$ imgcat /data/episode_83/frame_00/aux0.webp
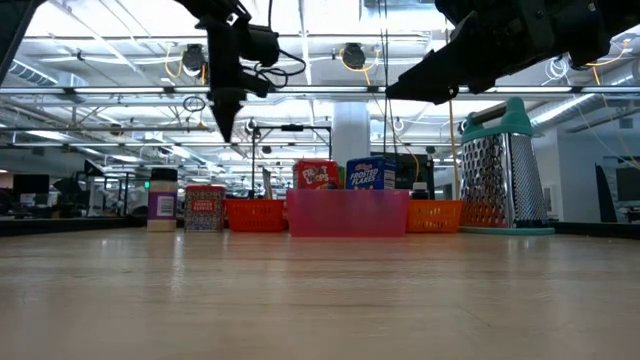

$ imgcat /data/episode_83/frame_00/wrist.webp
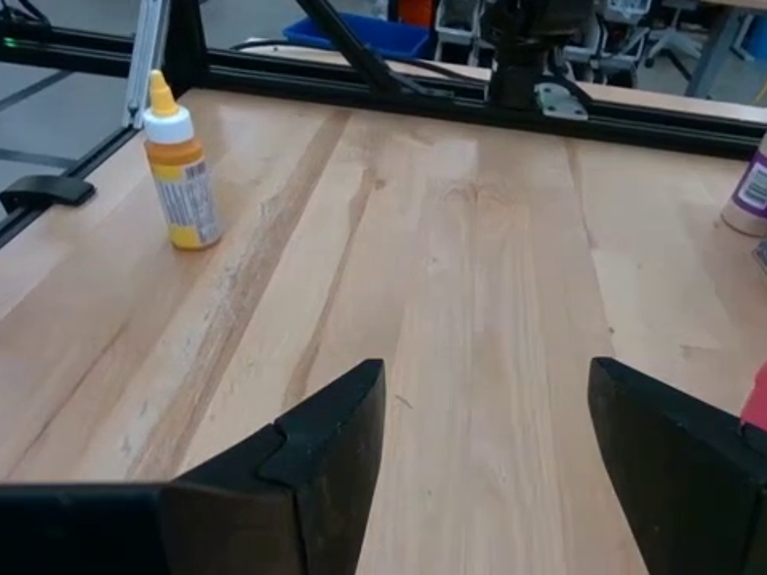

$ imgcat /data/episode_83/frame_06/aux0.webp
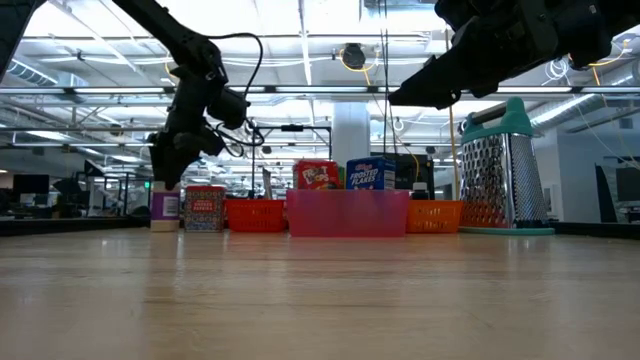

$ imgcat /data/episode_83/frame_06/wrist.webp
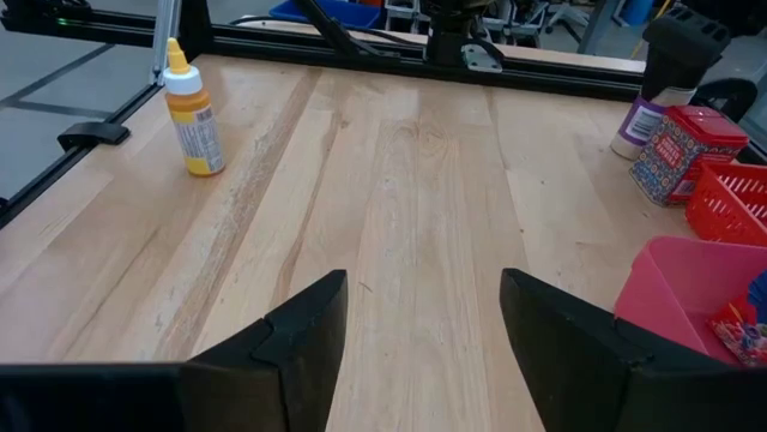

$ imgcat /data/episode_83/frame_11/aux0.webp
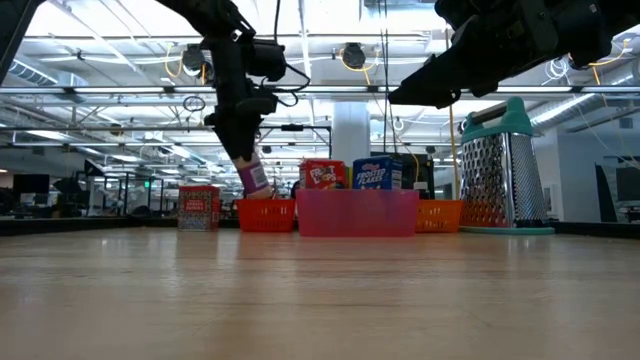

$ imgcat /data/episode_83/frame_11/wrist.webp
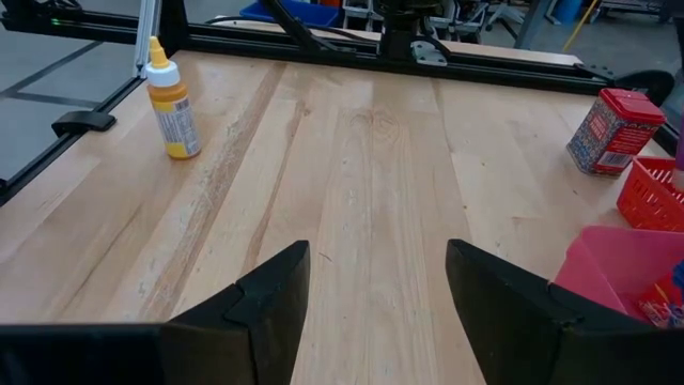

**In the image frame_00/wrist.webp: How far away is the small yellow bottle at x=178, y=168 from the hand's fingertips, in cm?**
Roughly 29.4 cm

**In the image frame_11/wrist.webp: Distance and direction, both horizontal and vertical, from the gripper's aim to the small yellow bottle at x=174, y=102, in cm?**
17.0 cm left, 2.4 cm up

